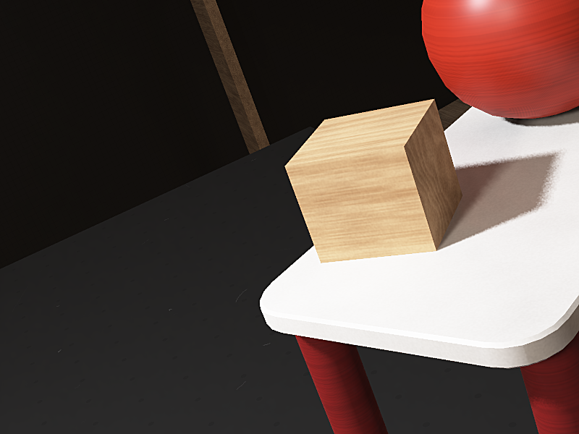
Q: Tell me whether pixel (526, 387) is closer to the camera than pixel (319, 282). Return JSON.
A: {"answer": true}
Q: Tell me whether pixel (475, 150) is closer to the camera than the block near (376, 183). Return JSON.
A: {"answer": false}
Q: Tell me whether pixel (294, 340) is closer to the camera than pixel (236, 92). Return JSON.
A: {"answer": true}
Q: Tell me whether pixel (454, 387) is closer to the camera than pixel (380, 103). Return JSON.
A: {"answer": true}
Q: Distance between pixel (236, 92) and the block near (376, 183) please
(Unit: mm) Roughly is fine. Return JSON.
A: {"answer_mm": 2569}
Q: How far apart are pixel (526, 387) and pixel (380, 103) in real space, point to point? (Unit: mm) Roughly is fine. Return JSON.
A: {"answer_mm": 3318}
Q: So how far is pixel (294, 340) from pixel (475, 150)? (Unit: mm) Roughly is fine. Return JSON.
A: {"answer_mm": 419}
